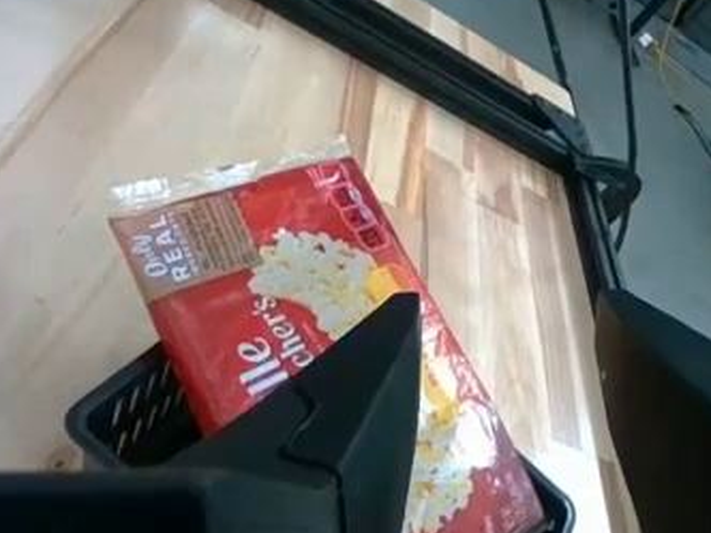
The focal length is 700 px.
**Question:** Give the horizontal offset in the image from the fingertips to the basket at (131, 422).
**Answer:** 4.4 inches left

**Question:** Say whether the arm needs to shift left or right to align with the popcorn bag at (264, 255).
**Answer:** left

**Question:** How far ahead of the fingertips is the basket at (131, 422), measured along the gripper's pointing direction?
**Answer:** approximately 3.2 inches

**Question:** How far ahead, along the approach direction, is the popcorn bag from the gripper fingers?
**Answer:** approximately 4.8 inches

